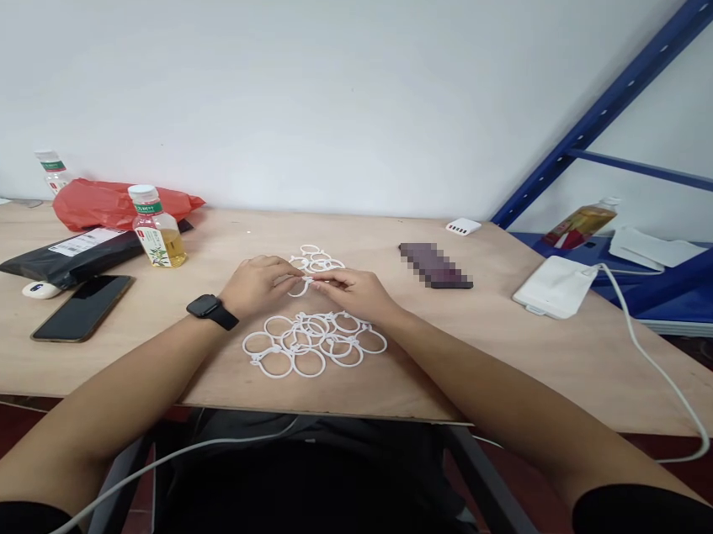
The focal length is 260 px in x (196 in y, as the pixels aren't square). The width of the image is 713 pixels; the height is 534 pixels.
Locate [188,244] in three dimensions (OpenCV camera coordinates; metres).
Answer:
(-0.362, -0.062, 0.492)

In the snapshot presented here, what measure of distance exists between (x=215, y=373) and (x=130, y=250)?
13.84 inches

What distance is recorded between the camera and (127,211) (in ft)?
1.334

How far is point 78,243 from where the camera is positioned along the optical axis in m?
0.373

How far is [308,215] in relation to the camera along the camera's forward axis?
0.728 metres

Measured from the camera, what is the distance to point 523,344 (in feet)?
1.657

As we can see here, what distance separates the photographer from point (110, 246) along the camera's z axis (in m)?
0.380

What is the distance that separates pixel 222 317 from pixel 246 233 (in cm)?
34.5

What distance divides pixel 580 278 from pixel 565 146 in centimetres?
42.7

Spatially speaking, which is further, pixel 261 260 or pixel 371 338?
pixel 371 338

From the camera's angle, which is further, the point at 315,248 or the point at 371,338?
the point at 315,248

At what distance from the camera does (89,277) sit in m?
0.348

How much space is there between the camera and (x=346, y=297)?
37.8 cm

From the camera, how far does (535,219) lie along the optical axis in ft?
3.274

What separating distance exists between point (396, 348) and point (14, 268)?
25.71 inches

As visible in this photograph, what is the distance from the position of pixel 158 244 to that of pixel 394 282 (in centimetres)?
44.4

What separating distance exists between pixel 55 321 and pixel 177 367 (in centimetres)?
24.5

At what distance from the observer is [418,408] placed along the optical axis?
1.167 feet

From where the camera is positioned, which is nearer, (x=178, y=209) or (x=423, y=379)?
(x=423, y=379)

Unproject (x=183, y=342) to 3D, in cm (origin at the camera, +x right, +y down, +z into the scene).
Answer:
(-19.4, 11.7, 26.2)

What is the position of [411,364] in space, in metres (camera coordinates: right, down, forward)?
(0.064, 0.171, 0.402)
